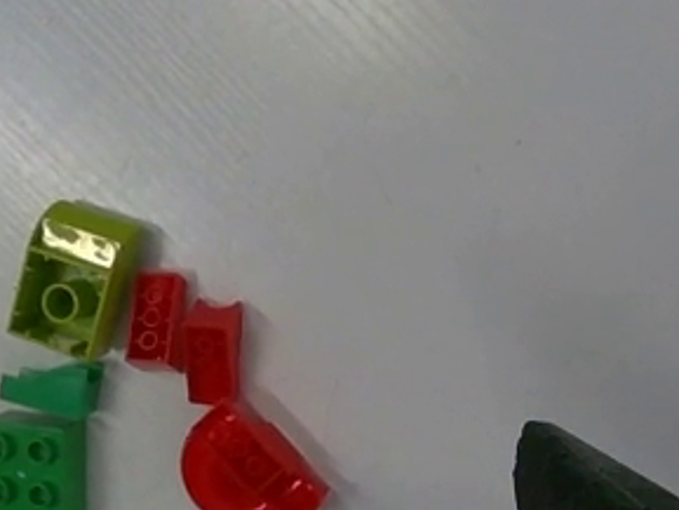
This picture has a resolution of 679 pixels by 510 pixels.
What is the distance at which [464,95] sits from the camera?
302mm

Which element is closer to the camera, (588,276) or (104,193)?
(588,276)

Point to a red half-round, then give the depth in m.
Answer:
(217, 504), 0.312 m

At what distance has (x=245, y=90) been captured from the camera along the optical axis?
313 mm

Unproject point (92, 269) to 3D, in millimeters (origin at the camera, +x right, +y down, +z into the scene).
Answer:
(-82, 5, 304)

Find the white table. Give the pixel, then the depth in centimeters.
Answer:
[637,50], 29.4 centimeters

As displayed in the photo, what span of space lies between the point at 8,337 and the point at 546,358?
0.627 feet

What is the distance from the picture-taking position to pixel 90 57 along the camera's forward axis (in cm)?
32.1

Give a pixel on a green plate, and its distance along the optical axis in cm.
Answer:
(38, 480), 31.1 cm

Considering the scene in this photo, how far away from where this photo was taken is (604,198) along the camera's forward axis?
297 millimetres

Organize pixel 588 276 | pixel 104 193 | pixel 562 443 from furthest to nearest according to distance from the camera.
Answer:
pixel 104 193 > pixel 588 276 > pixel 562 443

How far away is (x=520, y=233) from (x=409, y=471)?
87mm

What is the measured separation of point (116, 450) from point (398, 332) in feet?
0.367

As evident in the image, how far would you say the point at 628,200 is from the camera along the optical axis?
0.972 feet

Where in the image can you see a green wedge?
(55, 388)

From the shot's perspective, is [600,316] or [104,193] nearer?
[600,316]

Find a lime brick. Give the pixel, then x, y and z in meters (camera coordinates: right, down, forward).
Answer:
(76, 271), at (-0.091, 0.006, 0.313)

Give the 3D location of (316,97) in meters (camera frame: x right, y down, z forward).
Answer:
(-0.008, -0.051, 0.309)

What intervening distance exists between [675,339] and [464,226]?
75 mm

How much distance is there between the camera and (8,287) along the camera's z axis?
13.02 inches

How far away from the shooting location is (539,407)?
11.98 inches

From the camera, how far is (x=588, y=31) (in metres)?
0.295
